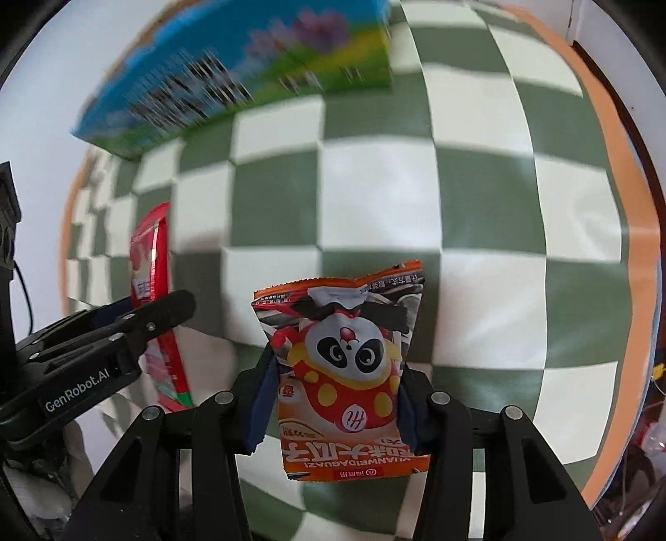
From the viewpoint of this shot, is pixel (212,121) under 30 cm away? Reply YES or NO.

YES.

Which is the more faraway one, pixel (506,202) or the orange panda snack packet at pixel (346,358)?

Farther: pixel (506,202)

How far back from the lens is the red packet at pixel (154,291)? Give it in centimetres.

It's about 14.4 cm away.

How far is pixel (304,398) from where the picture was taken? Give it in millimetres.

Estimated at 96 mm.

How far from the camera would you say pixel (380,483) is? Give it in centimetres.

Its depth is about 16.3 cm.

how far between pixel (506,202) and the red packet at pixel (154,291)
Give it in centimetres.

It comes to 23.9 cm.

